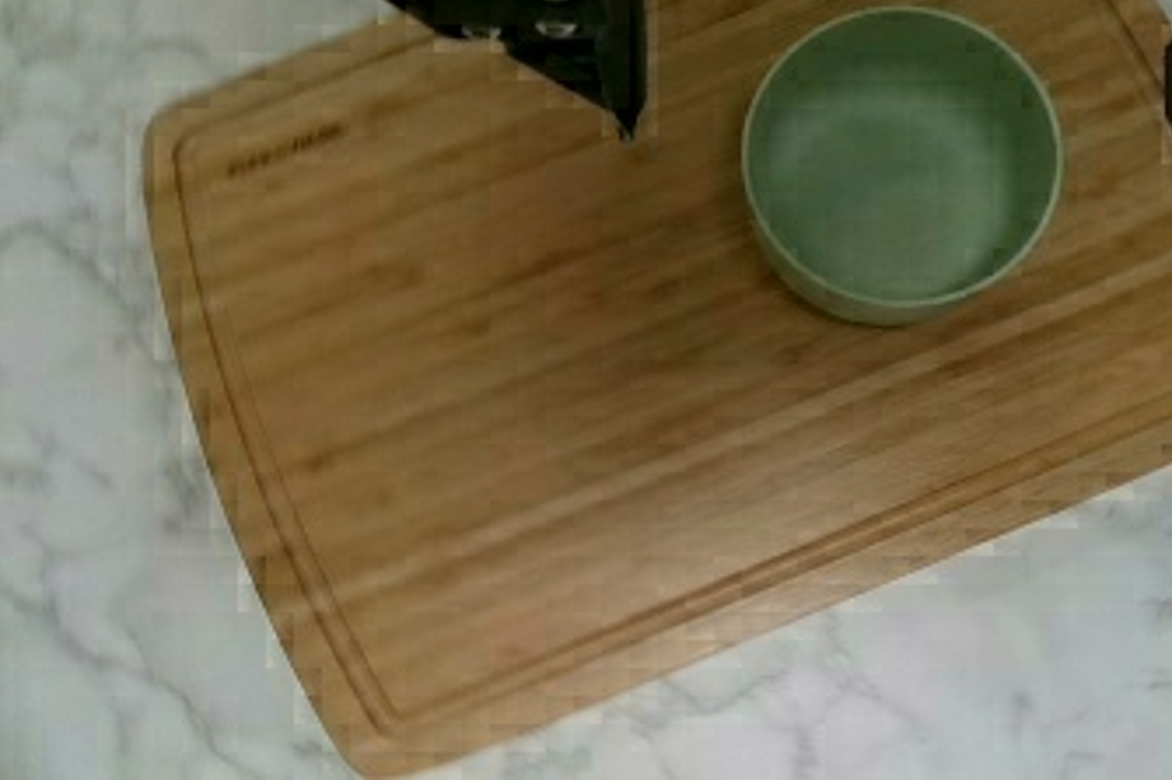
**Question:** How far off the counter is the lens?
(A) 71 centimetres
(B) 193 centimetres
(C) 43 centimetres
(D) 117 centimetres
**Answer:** C

